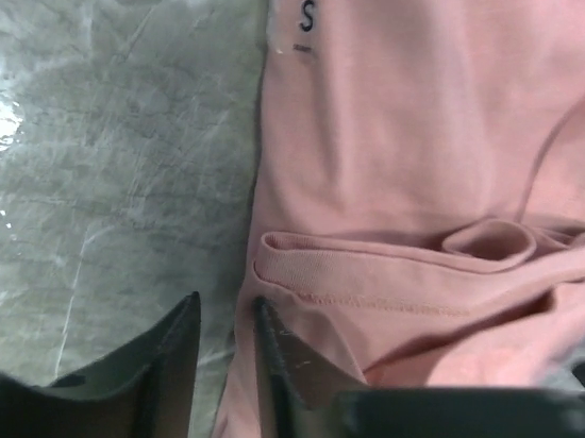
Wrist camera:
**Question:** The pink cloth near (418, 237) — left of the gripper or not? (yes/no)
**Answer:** no

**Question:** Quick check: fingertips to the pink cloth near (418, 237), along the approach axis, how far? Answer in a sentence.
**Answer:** Only counting the approach direction, the pink cloth near (418, 237) is forward of the fingertip plane by 24 mm.

